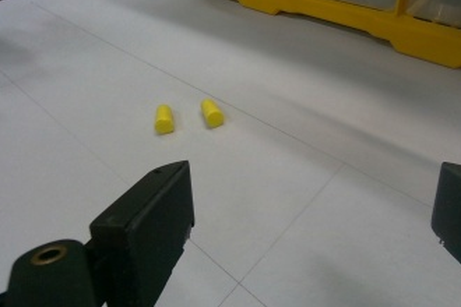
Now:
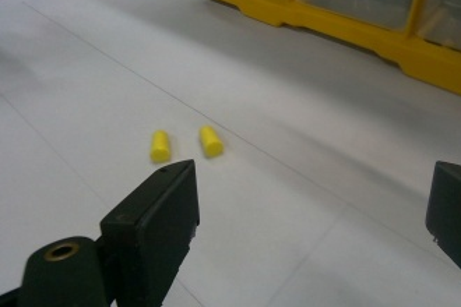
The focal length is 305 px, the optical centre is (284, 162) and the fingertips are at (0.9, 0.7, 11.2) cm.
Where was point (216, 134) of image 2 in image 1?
[217, 107]
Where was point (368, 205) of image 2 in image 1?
[363, 164]
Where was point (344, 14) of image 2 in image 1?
out of view
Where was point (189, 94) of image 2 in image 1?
[190, 74]
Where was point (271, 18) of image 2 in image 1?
[268, 7]
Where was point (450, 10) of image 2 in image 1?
out of view
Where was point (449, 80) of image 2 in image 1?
[438, 53]
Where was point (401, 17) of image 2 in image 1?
out of view
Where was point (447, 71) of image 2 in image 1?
[436, 45]
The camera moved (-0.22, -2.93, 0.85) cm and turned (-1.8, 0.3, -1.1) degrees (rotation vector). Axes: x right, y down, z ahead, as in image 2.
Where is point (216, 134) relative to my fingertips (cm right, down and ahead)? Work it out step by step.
Match in image 1: (217, 107)
Lens distortion: small
With the camera's turn undone = (217, 107) rotated by (1.8, -0.3, 1.1) degrees = (216, 96)
Parallax in y = 96 - 134 = -38 px
Pixels from centre = 96 - 162 = -66 px
Depth = (focal length · move down - pixels from centre · move ahead) / parallax = (305 · (-2.93) - (-66) · 0.85) / (-38) = (-893.65 - (-56.1)) / (-38) = -837.55 / (-38) = 22.0 cm
Right of the camera = (x - centre x) · depth / focal length = (216 - 284) · 22.0 / 305 = -4.9 cm
Down from the camera = (y - centre y) · depth / focal length = (134 - 162) · 22.0 / 305 = -2.0 cm
Offset = (right, down, depth) - fingertips = (-4.9, -2.0, 22.0) - (0.9, 0.7, 11.2) = (-5.8, -2.7, 10.8) cm
Between the fingers? no
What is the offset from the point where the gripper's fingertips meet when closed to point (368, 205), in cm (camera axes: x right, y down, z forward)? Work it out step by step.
Match in image 1: (363, 164)
Lens distortion: small
With the camera's turn undone = (363, 164) rotated by (1.8, -0.3, 1.1) degrees = (361, 156)
Parallax in y = 156 - 205 = -49 px
Pixels from centre = 156 - 162 = -6 px
Depth = (focal length · move down - pixels from centre · move ahead) / parallax = (305 · (-2.93) - (-6) · 0.85) / (-49) = (-893.65 - (-5.1)) / (-49) = -888.55 / (-49) = 18.1 cm
Right of the camera = (x - centre x) · depth / focal length = (368 - 284) · 18.1 / 305 = 5.0 cm
Down from the camera = (y - centre y) · depth / focal length = (205 - 162) · 18.1 / 305 = 2.6 cm
Offset = (right, down, depth) - fingertips = (5.0, 2.6, 18.1) - (0.9, 0.7, 11.2) = (4.1, 1.9, 6.9) cm
Between the fingers? no
